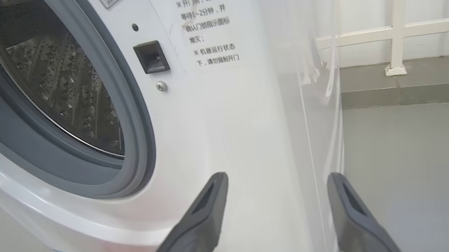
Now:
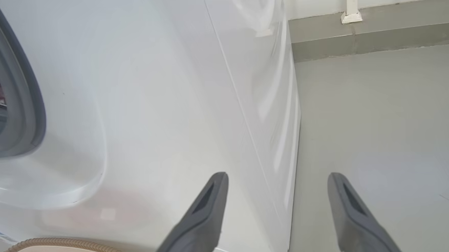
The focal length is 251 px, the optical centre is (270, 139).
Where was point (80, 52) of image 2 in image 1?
[215, 142]
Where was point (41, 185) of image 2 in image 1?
[130, 221]
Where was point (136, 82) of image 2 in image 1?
[252, 165]
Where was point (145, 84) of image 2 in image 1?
[258, 167]
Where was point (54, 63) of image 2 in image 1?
[181, 140]
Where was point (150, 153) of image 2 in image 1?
[243, 213]
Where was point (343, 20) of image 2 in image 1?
[387, 72]
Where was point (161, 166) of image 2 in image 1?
[249, 224]
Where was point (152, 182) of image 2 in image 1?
[236, 234]
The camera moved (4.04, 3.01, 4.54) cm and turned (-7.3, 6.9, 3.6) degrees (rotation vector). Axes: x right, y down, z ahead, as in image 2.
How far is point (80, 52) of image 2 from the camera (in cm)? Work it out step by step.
Match in image 1: (215, 142)
Lens distortion: too large to triangulate
Estimated depth ≈ 13.2 cm
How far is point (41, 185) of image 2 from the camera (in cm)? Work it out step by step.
Match in image 1: (130, 221)
Lens distortion: too large to triangulate
Estimated depth ≈ 28.3 cm
